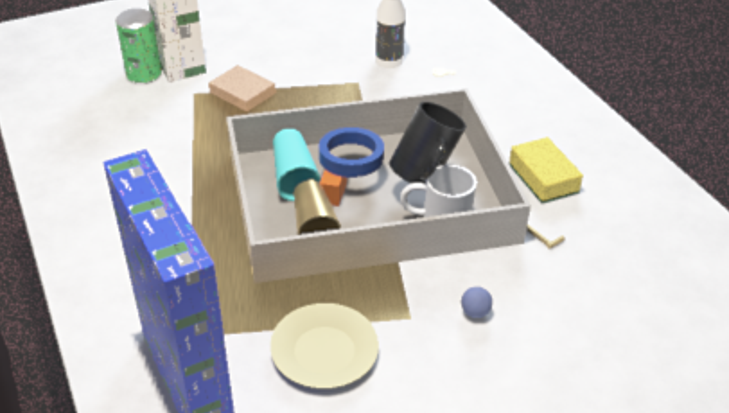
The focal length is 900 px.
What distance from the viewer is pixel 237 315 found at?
122.0 centimetres

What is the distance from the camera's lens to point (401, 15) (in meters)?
1.61

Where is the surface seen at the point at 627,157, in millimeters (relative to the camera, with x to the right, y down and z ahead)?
(429, -80, 1492)

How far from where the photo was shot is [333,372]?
1.15 meters

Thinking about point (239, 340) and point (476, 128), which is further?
point (476, 128)

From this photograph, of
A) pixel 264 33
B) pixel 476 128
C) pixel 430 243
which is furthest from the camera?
pixel 264 33

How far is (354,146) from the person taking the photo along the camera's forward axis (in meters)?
1.50

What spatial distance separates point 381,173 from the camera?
1447 millimetres

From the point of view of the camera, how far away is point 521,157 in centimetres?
142.6

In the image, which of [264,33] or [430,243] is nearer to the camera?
[430,243]

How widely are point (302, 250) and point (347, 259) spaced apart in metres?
0.07

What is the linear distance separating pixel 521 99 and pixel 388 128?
263 mm

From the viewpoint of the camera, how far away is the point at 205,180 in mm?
1432

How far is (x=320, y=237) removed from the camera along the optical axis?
123.5 centimetres

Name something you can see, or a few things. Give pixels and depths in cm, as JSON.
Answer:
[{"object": "mug", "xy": [446, 184], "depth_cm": 135.3}, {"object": "cup", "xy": [293, 158], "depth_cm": 136.4}, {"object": "can", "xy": [139, 45], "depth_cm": 157.7}]

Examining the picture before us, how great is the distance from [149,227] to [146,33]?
2.476 feet

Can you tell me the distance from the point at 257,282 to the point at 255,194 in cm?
18.7

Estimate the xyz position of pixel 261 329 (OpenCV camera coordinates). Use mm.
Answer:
(-139, 165, 1202)
